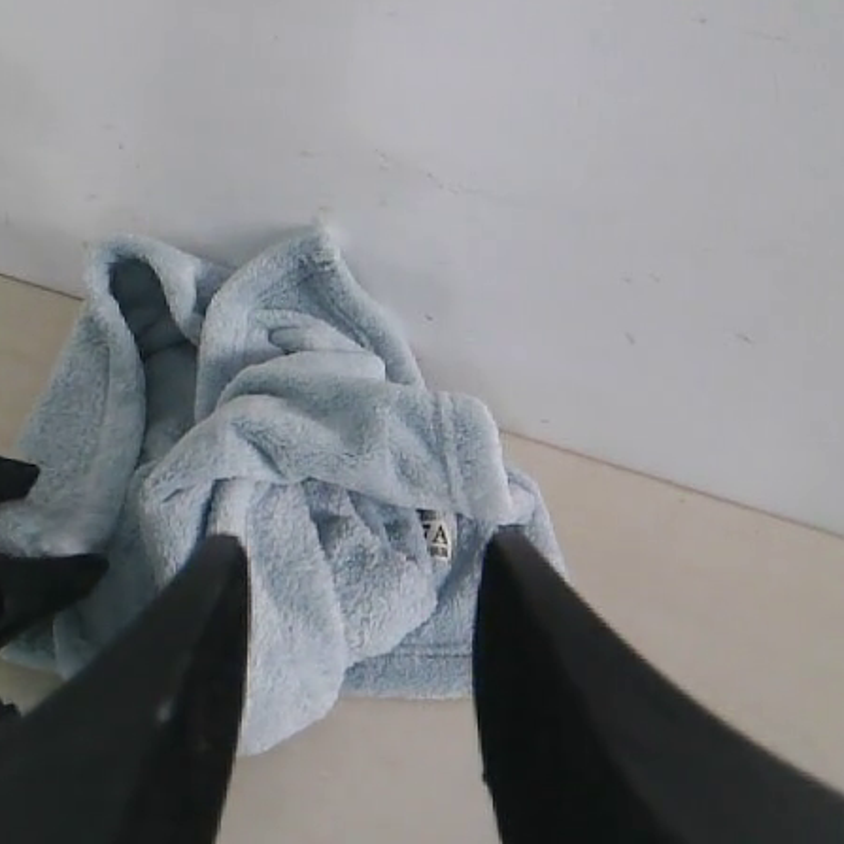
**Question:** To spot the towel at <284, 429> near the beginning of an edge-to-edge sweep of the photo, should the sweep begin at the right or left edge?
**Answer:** left

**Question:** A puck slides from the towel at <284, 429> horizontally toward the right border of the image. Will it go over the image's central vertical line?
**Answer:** yes

